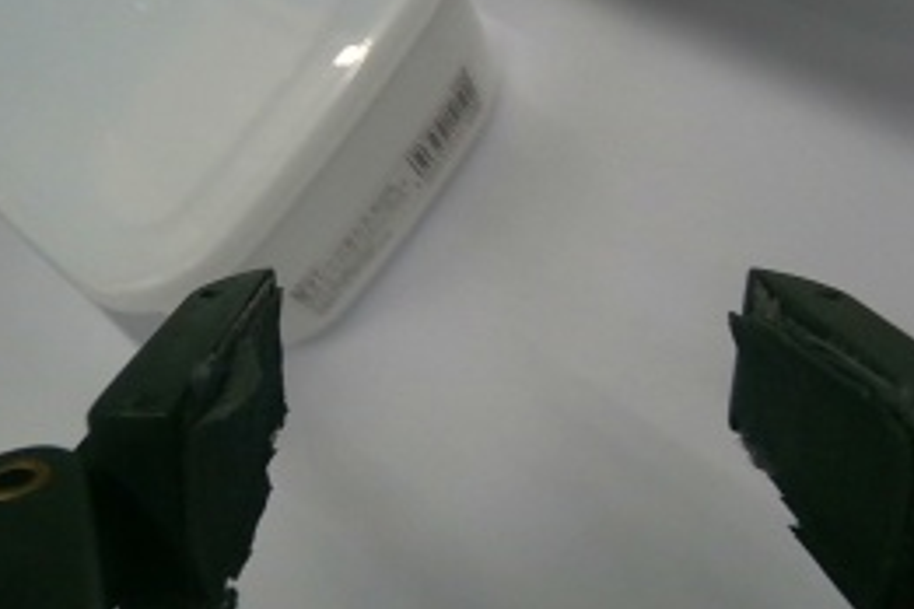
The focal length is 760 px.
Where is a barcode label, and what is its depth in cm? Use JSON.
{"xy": [334, 271], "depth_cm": 18.0}
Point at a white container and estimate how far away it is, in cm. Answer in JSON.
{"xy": [204, 82], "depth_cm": 15.9}
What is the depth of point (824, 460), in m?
0.08
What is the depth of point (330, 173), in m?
0.16
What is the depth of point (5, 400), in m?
0.23
